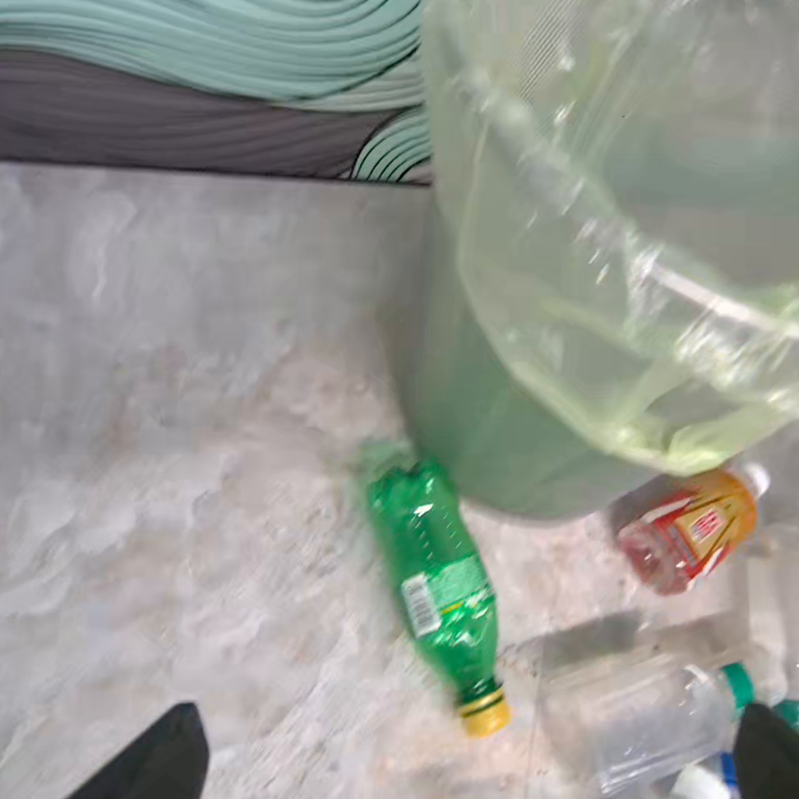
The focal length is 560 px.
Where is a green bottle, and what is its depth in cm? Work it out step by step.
Location: (435, 564)
Edge pixels: (403, 612), (489, 583)
Size in the image = sqrt((489 - 403)**2 + (612 - 583)**2) = 91 px
Real size ~ 5.5 cm
Depth = focal length * real size / size in the image = 560 * 5.5 / 91 = 33.8 cm
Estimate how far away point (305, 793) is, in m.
0.323
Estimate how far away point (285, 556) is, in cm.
37.7
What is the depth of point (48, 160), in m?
0.479
